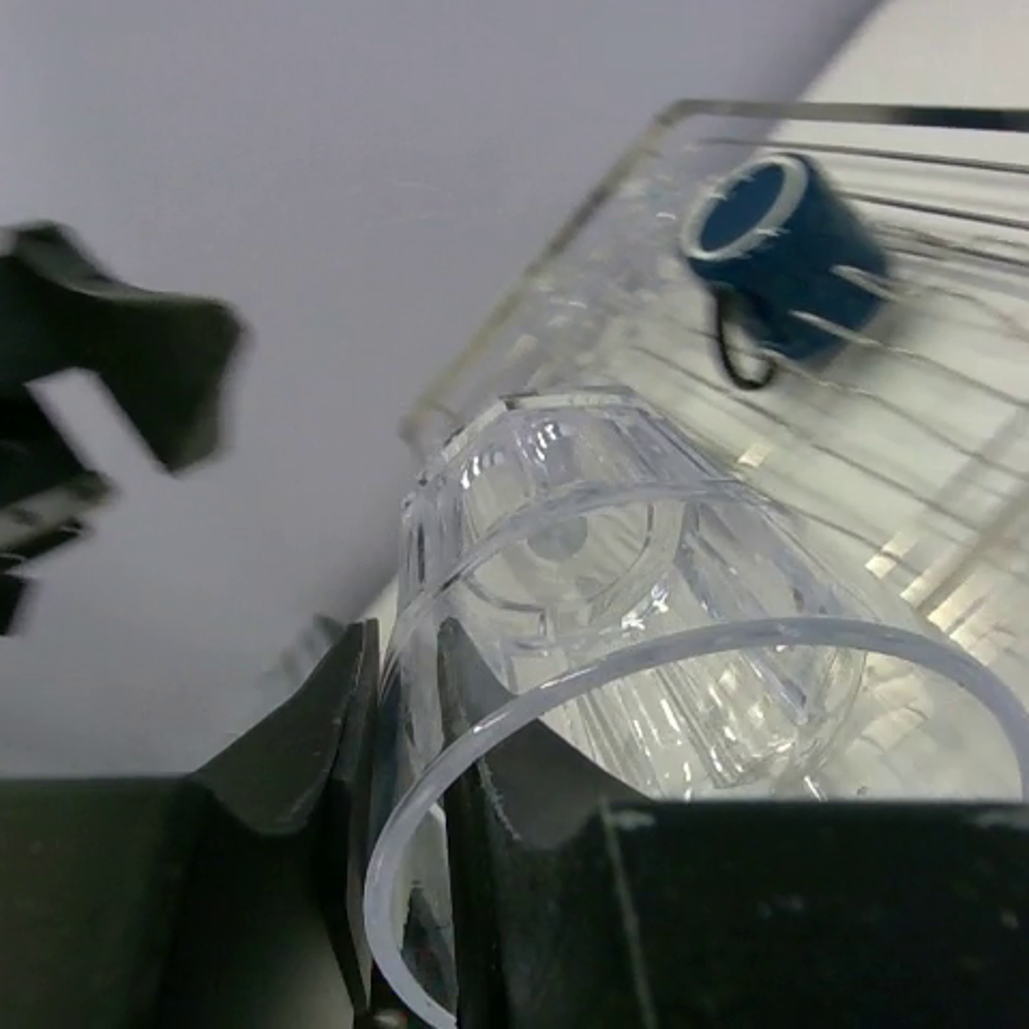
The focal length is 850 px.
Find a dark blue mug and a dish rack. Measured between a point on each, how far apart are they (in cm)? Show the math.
Dark blue mug: at (772, 236), depth: about 43.2 cm
Dish rack: at (929, 451), depth: about 43.0 cm
Difference across the image: about 13.7 cm
Depth difference = 43.2 - 43.0 = 0.2 cm
Straight-line distance = sqrt(difference across the image^2 + depth difference^2) = sqrt(13.7^2 + 0.2^2) = 13.7 cm
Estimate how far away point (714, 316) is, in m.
0.47
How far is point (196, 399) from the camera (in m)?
0.24
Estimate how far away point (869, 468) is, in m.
0.45
